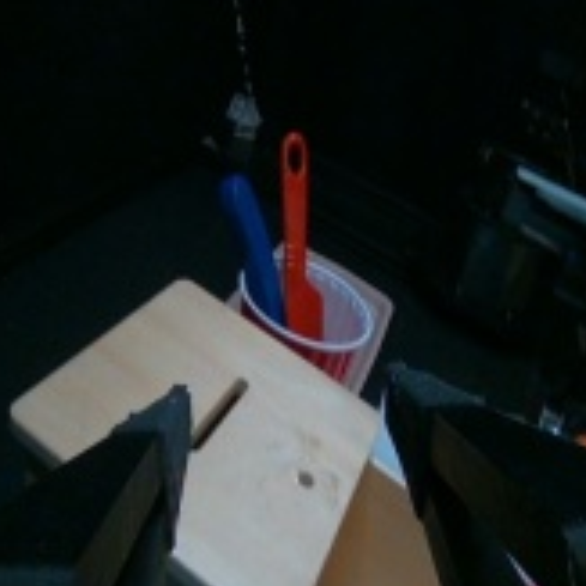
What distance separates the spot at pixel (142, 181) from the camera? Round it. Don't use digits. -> Twenty-nine inches
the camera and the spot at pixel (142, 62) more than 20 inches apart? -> Yes
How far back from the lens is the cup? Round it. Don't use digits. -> Seventeen inches
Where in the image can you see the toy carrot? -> Not in this picture
